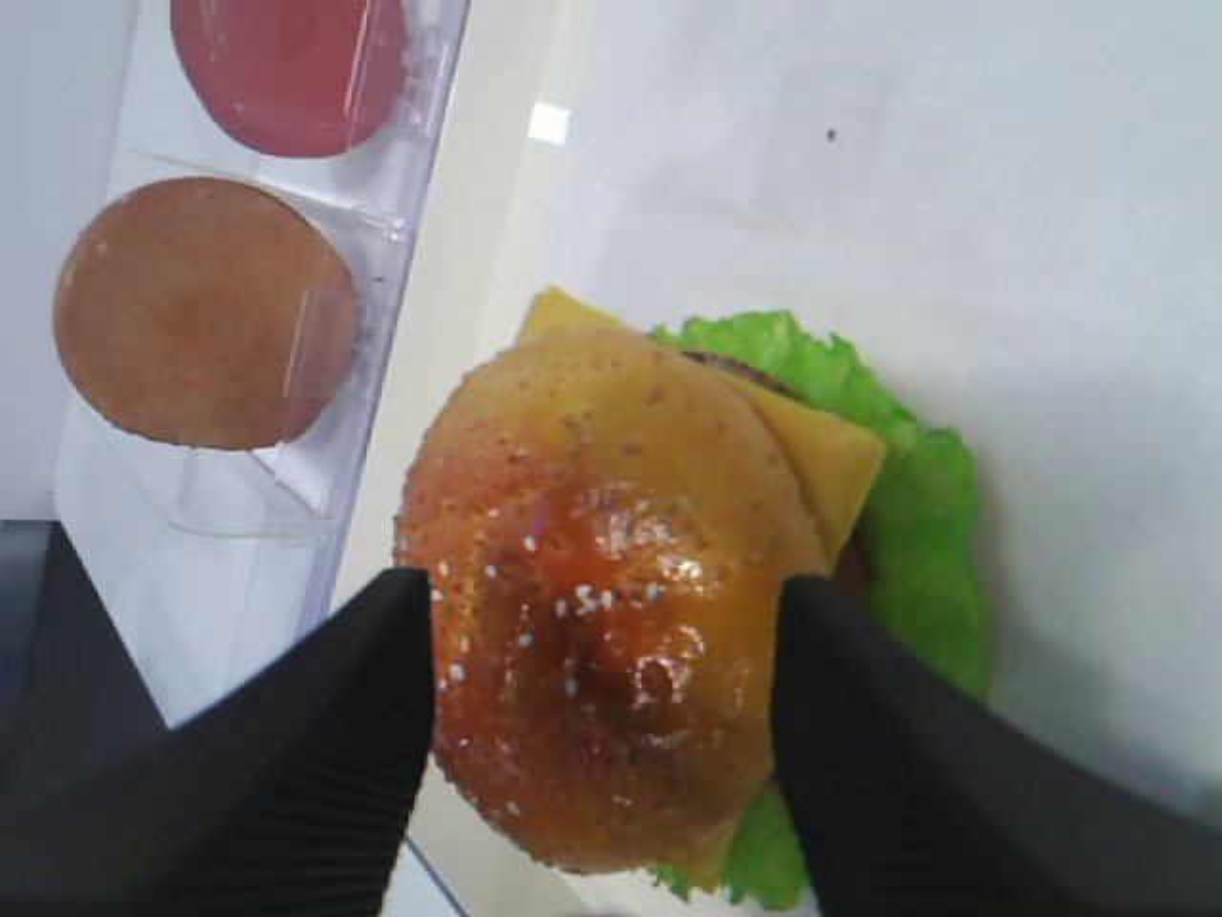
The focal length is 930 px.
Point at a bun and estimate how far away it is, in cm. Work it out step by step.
Location: (604, 516)
Edges: (529, 850), (664, 349)
Size in pixels = √((664 − 529)² + (850 − 349)²) = 519 px
Real size ≈ 8.1 cm
Depth = focal length × real size / size in pixels = 930 × 8.1 / 519 = 14.5 cm
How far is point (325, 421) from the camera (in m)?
0.368
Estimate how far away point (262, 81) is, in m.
0.316
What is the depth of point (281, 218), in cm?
32.1
